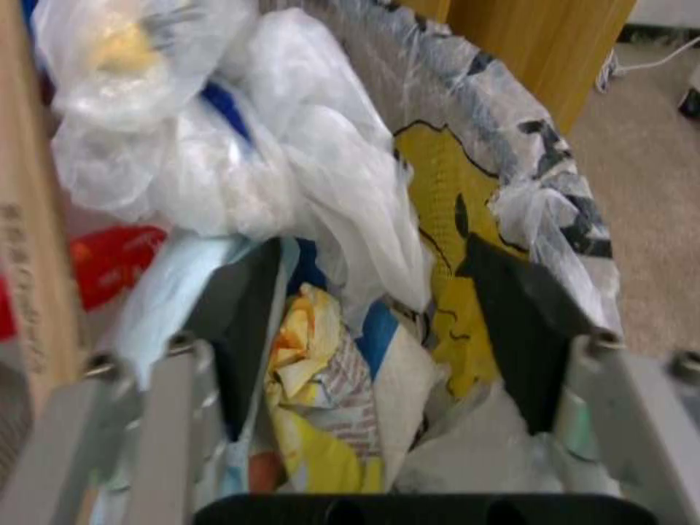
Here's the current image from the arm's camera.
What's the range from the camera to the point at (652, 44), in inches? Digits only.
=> 48.1
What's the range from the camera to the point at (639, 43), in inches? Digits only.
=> 47.7
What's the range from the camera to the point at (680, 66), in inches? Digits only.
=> 45.5
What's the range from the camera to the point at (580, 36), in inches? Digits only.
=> 15.8
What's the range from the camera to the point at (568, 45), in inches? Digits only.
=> 16.4
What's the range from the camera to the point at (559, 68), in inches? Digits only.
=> 16.9
